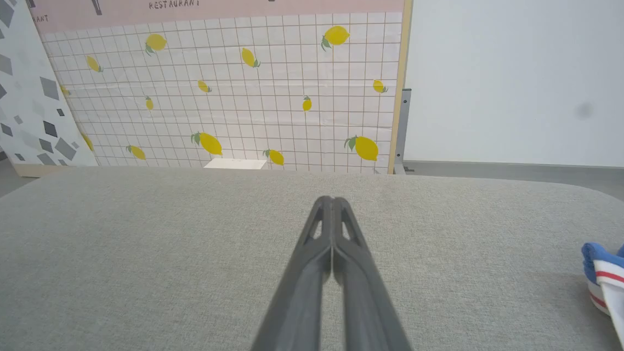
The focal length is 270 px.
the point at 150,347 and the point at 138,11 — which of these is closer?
the point at 150,347

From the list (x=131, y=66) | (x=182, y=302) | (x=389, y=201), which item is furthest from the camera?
(x=131, y=66)

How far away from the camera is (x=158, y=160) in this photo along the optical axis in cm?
105.2

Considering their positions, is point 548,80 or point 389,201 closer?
point 389,201

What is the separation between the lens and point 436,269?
0.850 ft

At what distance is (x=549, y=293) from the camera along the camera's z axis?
23.0 cm

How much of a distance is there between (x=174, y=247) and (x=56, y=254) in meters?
0.138

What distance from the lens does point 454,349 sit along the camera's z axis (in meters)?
0.193

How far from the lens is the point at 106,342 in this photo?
20.6 cm

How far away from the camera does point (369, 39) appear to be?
73.4 cm

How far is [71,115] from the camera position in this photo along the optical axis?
41.00 inches

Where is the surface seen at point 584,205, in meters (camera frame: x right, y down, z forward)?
(0.377, 0.041, 0.347)

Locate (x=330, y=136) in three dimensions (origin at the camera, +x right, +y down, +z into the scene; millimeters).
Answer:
(62, -126, 890)

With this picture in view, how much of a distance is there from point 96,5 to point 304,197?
96.7 centimetres

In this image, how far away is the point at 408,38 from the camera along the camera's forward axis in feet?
2.353

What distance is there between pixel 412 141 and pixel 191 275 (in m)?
0.942

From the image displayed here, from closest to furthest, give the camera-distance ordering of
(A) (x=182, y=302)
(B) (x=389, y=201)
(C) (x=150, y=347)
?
(C) (x=150, y=347) → (A) (x=182, y=302) → (B) (x=389, y=201)

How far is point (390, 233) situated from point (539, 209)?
0.216 meters

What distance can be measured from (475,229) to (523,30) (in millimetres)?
844

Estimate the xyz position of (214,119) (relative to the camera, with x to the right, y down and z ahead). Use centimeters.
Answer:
(-33.8, -19.3, 94.3)

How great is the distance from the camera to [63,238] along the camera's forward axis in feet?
1.064

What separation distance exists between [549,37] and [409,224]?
0.919 m
